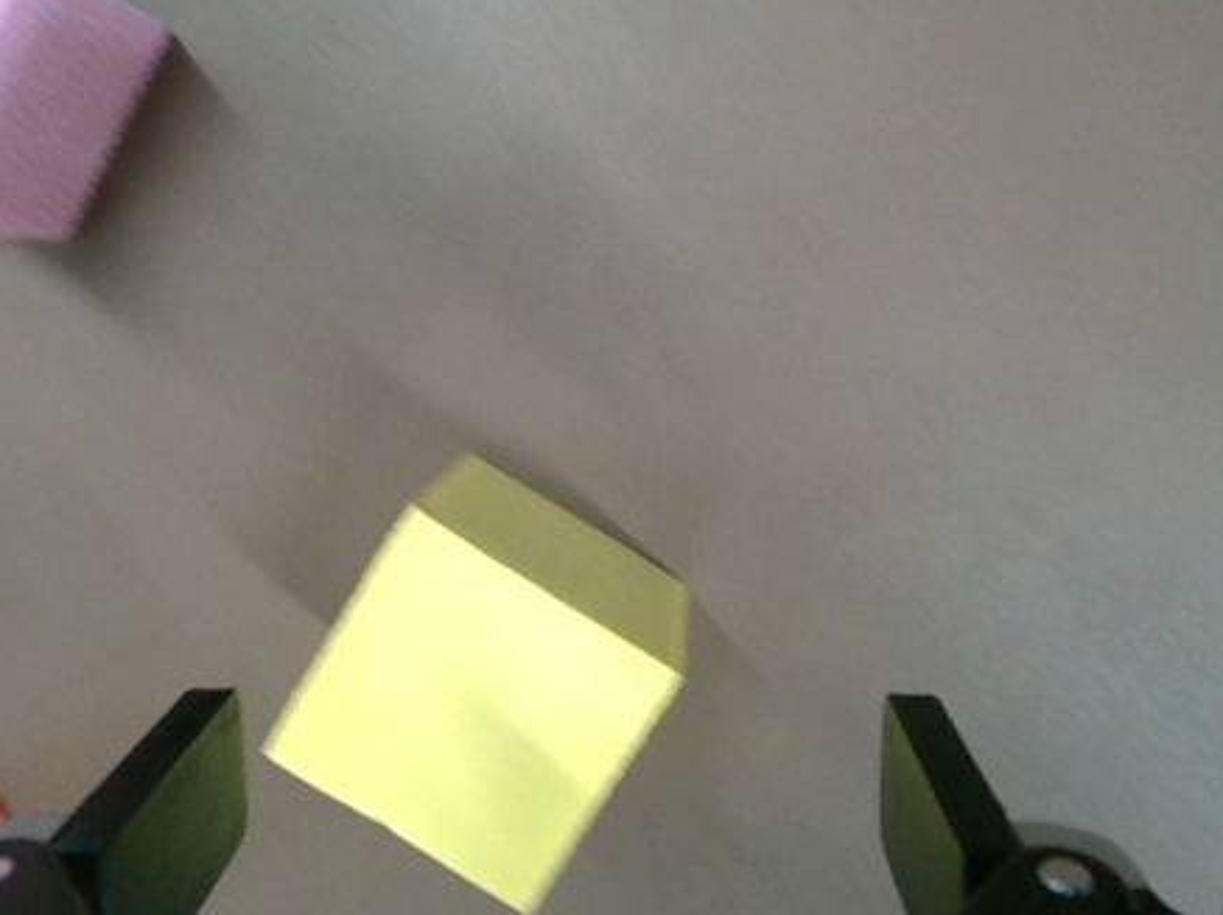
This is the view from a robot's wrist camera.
Input: how wide the yellow block is, in centimetres? Just the number.
Output: 6.4
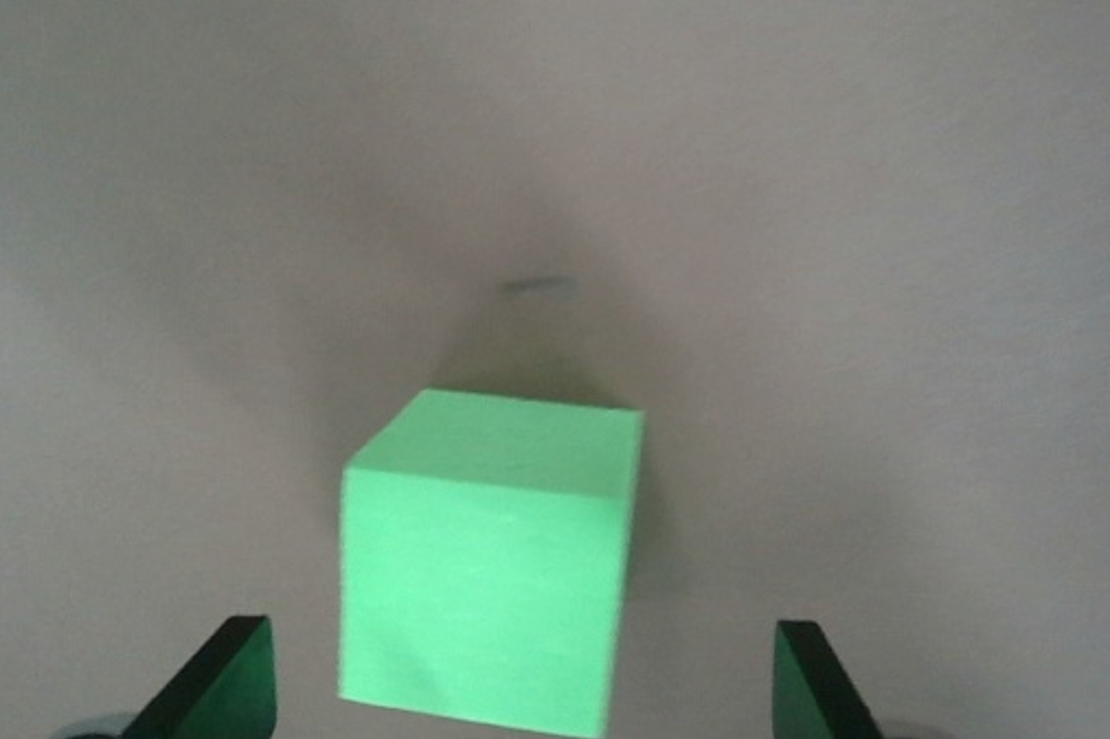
Input: how wide the green block is, in centimetres? Just the number.
Output: 6.1
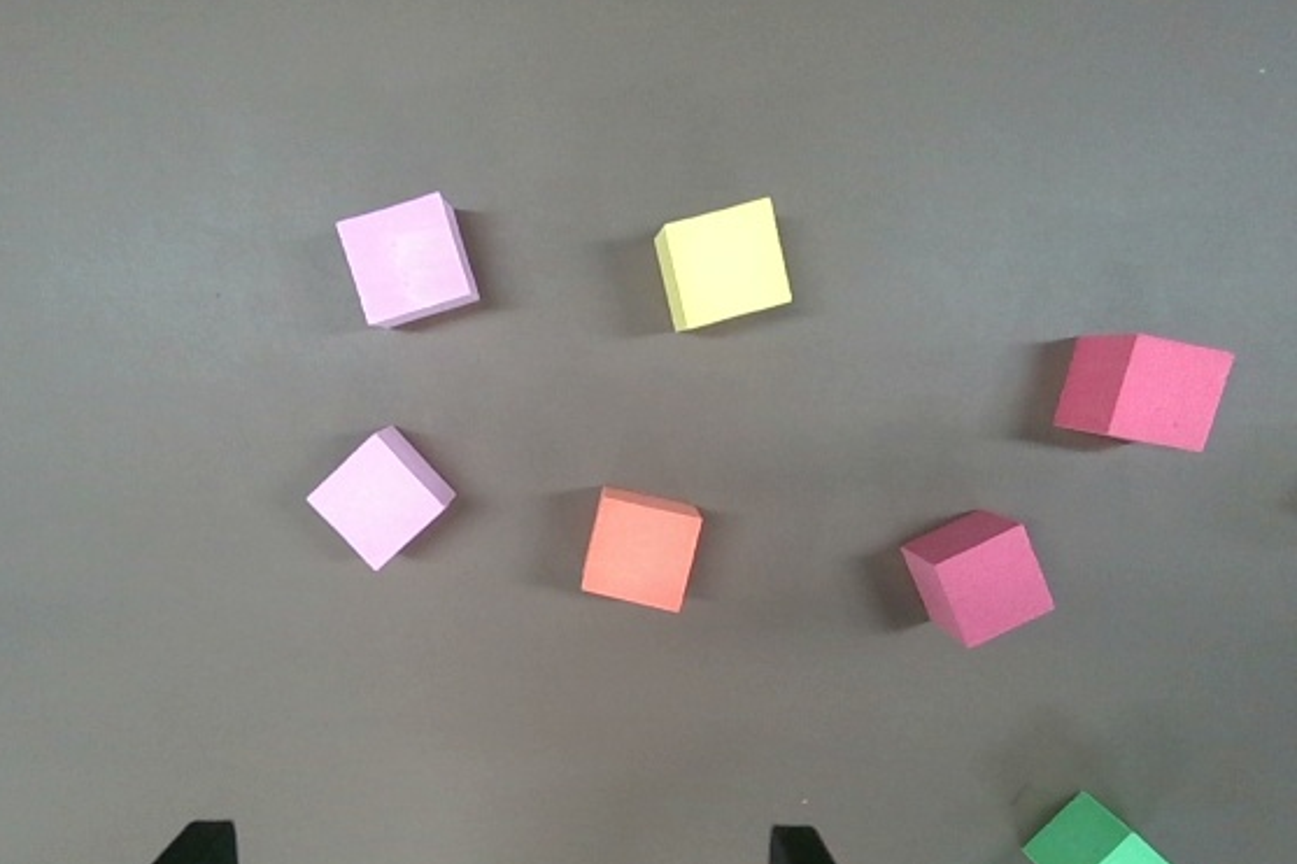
Input: how wide the orange block is, in centimetres? Just the number.
Output: 6.4
